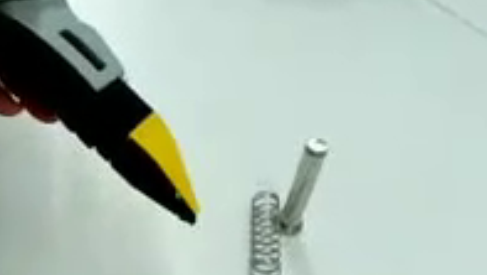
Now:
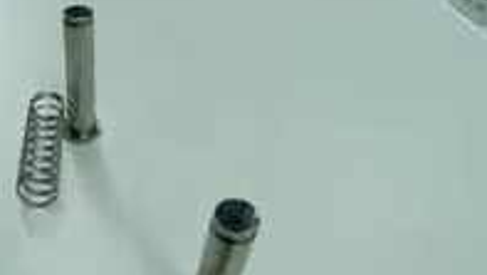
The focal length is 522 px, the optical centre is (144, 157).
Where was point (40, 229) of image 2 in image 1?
out of view
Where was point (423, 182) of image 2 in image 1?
out of view
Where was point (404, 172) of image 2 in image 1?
out of view
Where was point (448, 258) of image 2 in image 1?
out of view
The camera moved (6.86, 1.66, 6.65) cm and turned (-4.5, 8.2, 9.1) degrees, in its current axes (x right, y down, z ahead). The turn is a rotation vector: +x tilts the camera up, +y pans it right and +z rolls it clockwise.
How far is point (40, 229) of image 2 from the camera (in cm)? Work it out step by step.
Same point in image 1: out of view, so can't triangulate
Estimated depth ~ 18.3 cm
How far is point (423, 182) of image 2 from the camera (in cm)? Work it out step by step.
Same point in image 1: out of view, so can't triangulate
Estimated depth ~ 21.1 cm
